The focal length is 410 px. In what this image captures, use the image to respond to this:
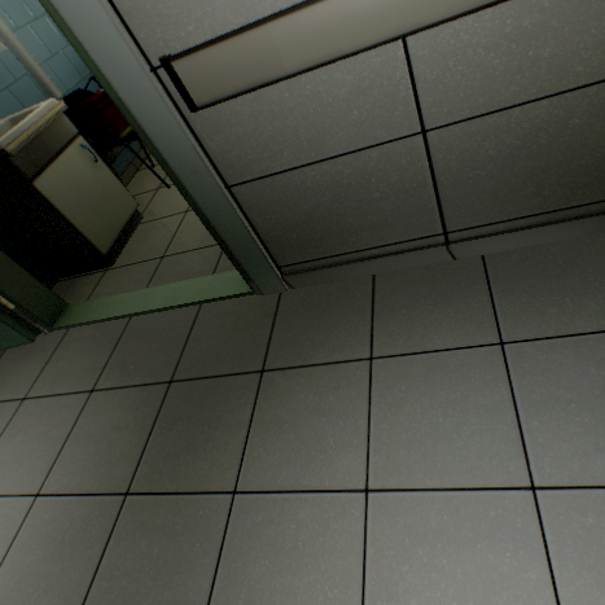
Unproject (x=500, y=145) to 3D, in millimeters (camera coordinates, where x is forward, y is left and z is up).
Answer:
(1408, -714, 563)

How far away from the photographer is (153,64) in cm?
139

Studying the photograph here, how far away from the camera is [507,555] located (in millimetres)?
1112

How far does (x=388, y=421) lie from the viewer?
149 centimetres

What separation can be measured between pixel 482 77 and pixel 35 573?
239 cm

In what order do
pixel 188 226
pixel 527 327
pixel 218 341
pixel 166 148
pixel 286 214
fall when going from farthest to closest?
pixel 188 226, pixel 218 341, pixel 286 214, pixel 166 148, pixel 527 327

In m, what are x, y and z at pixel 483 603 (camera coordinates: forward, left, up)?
(1.07, -0.47, -0.77)

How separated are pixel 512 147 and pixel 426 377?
893 mm

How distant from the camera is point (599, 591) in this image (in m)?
0.99

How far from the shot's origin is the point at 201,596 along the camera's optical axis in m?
1.39

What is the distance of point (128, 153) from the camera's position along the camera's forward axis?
415 centimetres

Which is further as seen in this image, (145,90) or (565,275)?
(565,275)

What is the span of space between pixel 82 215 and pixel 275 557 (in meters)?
2.47

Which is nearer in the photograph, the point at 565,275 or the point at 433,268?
the point at 565,275

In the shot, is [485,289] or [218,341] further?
[218,341]

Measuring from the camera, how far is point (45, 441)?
217 centimetres

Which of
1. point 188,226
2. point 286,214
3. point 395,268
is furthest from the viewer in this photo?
point 188,226

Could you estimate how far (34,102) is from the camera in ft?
10.9

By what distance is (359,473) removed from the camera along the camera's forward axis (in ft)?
4.65

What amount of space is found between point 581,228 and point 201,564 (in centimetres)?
189

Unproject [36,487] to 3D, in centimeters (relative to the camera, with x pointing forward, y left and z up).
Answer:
(199, 117, -82)

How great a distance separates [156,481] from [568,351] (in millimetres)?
1631

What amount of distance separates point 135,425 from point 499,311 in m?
1.67
